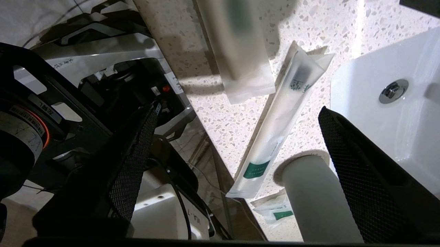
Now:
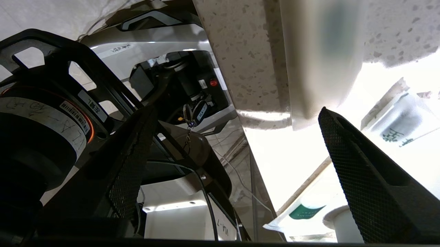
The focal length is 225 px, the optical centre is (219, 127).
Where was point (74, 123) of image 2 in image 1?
[27, 125]
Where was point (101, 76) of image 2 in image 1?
[51, 78]
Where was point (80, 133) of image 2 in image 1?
[36, 135]
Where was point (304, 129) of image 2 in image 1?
[235, 93]
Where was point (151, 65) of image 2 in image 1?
[99, 78]
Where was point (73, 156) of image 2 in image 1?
[32, 158]
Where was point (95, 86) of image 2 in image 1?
[45, 89]
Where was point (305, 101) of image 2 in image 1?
[230, 68]
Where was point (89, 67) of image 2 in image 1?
[36, 70]
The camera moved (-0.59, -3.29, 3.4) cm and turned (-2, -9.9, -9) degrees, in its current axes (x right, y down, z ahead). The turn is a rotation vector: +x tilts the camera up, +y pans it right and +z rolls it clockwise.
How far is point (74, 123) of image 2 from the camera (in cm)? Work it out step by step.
Same point in image 1: (27, 125)
Lens distortion: small
Without the rotation = (27, 125) rotated by (2, 9.9, 9) degrees = (88, 94)
Shift in y = 94 - 123 = -29 px
Pixels from centre = 94 - 127 = -33 px
Depth = (focal length * move down - pixels from centre * move ahead) / shift = (225 * (-3.29) - (-33) * 3.4) / (-29) = (-740.25 - (-112.2)) / (-29) = -628.05 / (-29) = 21.7 cm
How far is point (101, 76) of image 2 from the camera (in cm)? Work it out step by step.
Same point in image 1: (51, 78)
Lens distortion: small
Without the rotation = (51, 78) rotated by (2, 9.9, 9) degrees = (113, 54)
Shift in y = 54 - 76 = -22 px
Pixels from centre = 54 - 127 = -73 px
Depth = (focal length * move down - pixels from centre * move ahead) / shift = (225 * (-3.29) - (-73) * 3.4) / (-22) = (-740.25 - (-248.2)) / (-22) = -492.05 / (-22) = 22.4 cm
